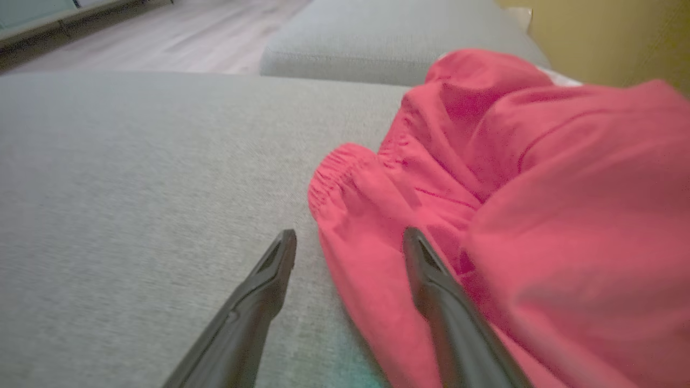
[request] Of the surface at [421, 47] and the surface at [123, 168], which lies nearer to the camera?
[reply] surface at [123, 168]
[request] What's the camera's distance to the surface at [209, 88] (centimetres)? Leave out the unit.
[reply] 24.5
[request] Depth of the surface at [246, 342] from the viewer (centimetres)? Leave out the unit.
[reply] 6.5
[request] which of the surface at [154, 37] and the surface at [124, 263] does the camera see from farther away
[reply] surface at [154, 37]
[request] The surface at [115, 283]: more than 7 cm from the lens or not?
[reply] Yes.
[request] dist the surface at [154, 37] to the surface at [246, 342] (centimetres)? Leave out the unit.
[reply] 219.3
